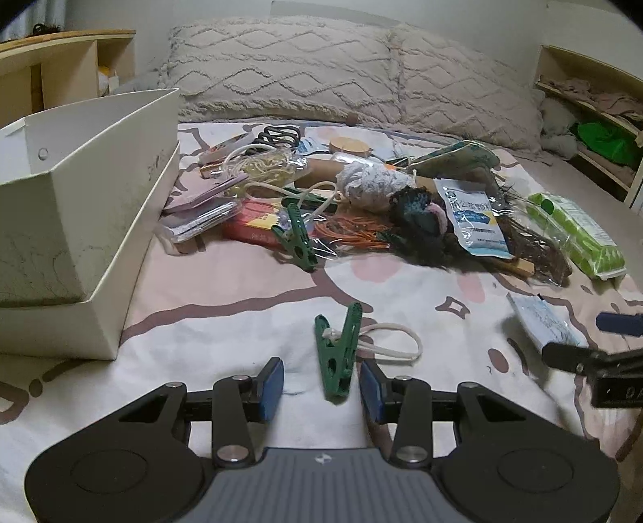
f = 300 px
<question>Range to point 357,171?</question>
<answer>286 mm</answer>
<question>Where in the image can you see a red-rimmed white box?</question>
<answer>I don't see the red-rimmed white box anywhere in the frame.</answer>
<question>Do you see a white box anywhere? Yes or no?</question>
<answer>yes</answer>
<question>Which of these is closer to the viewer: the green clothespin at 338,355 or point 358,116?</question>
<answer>the green clothespin at 338,355</answer>
